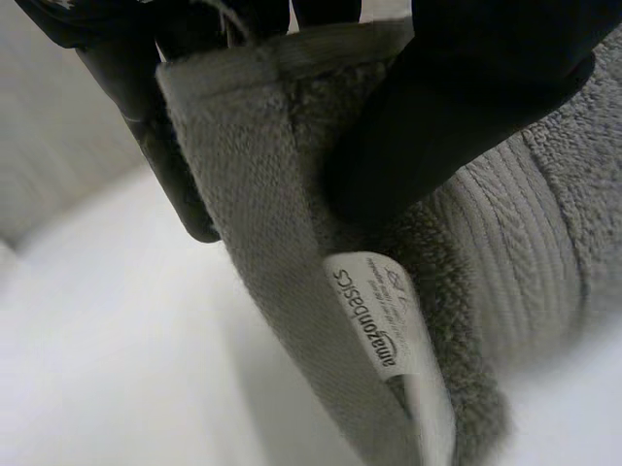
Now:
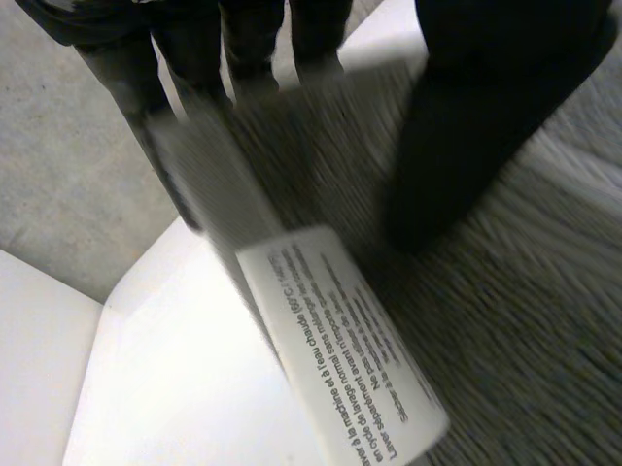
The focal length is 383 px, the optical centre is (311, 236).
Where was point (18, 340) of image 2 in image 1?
out of view
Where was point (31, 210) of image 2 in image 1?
out of view
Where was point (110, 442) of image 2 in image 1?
[15, 366]
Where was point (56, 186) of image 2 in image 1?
out of view
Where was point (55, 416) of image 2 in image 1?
out of view
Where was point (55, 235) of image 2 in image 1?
out of view
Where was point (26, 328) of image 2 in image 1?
out of view
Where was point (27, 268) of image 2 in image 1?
out of view
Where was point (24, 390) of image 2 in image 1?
out of view
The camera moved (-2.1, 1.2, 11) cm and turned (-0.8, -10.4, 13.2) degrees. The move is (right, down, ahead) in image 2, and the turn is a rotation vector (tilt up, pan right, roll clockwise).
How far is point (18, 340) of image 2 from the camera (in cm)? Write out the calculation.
In image 1: out of view, so can't triangulate
Estimated depth ≈ 39.5 cm
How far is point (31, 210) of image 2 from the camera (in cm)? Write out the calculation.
In image 1: out of view, so can't triangulate
Estimated depth ≈ 48.9 cm
